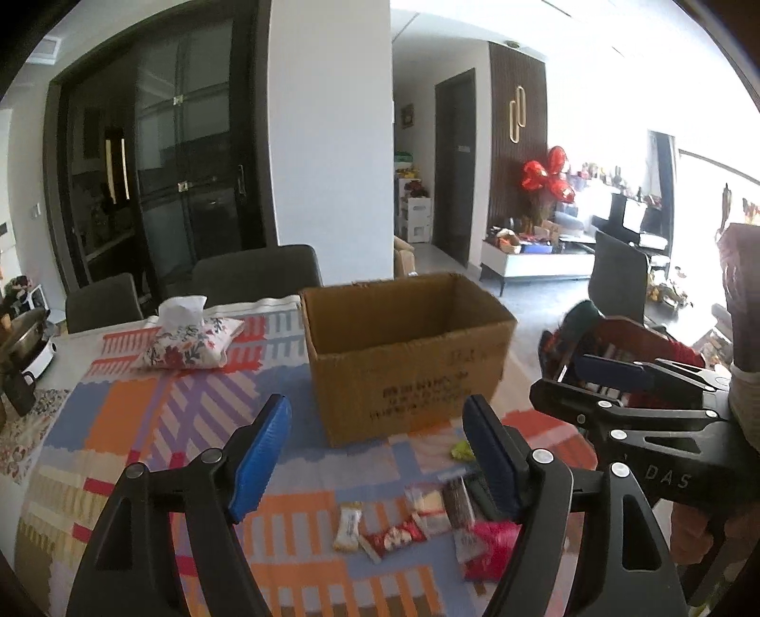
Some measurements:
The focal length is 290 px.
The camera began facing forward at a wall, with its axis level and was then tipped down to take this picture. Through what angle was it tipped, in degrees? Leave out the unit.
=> 29
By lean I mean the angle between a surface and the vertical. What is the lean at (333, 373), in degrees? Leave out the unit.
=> 1
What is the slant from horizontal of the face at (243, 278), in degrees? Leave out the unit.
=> 57
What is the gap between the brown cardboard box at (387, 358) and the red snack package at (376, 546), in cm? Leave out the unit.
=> 11.0
